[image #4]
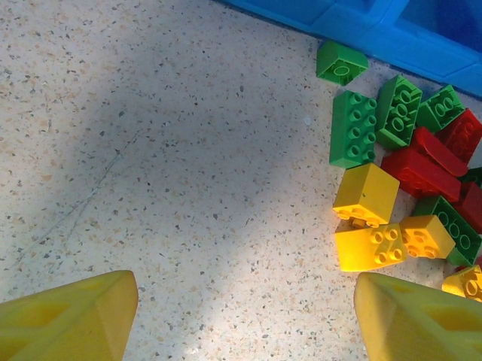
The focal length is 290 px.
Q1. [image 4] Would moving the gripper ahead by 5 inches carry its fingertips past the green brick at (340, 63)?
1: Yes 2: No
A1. 2

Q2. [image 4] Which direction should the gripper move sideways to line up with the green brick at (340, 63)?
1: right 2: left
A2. 1

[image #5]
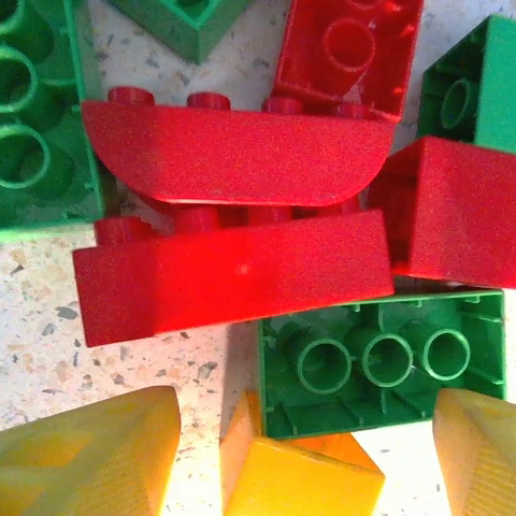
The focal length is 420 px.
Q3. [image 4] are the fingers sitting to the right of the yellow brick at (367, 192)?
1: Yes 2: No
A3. 2

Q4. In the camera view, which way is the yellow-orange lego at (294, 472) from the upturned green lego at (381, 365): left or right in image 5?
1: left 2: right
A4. 1

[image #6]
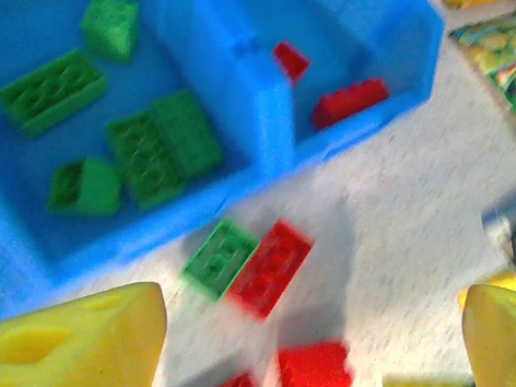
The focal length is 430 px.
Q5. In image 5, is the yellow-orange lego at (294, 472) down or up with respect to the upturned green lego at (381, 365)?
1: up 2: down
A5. 2

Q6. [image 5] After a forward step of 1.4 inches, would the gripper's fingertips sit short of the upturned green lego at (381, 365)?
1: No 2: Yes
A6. 1

